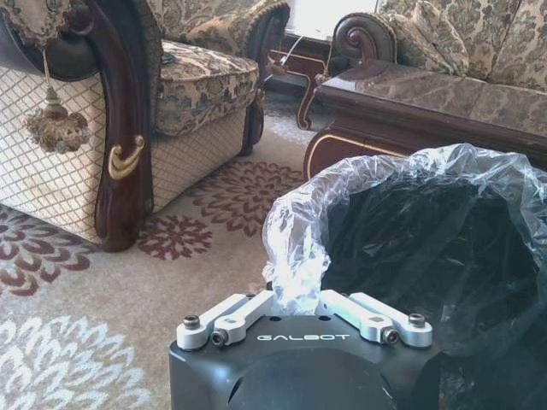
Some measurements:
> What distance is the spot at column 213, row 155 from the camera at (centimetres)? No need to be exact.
Estimated at 123 cm.
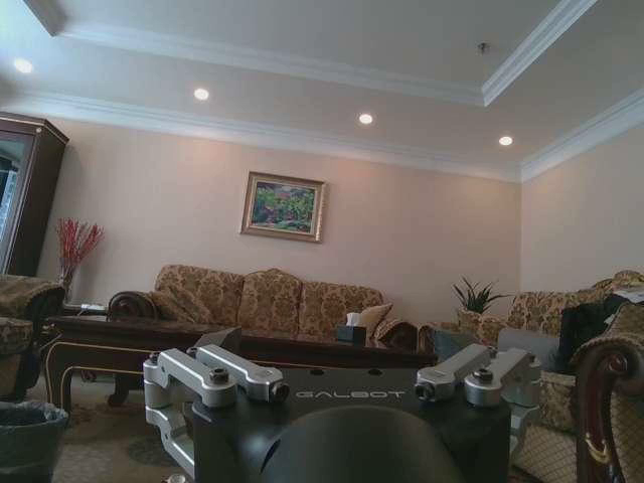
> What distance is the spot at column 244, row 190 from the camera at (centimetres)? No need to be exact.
Estimated at 388 cm.
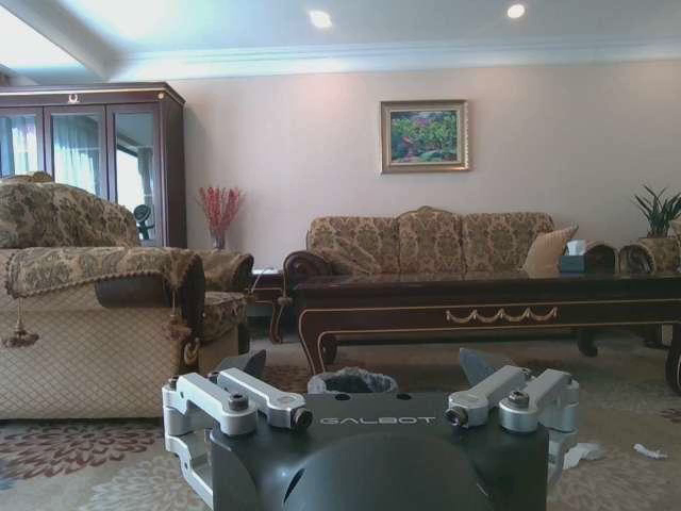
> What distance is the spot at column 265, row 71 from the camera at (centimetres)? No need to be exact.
Estimated at 371 cm.
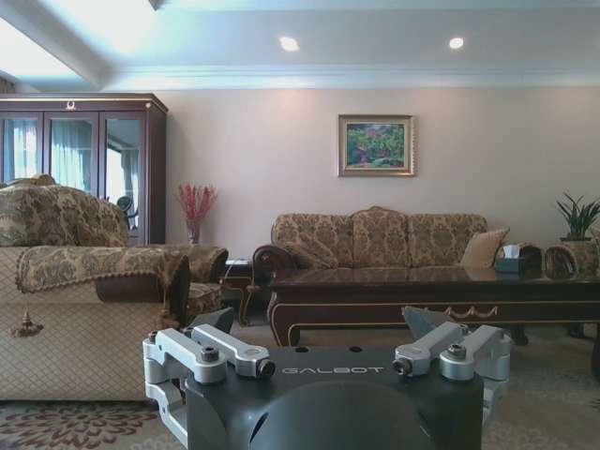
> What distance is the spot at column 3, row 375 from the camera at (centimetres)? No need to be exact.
Estimated at 144 cm.
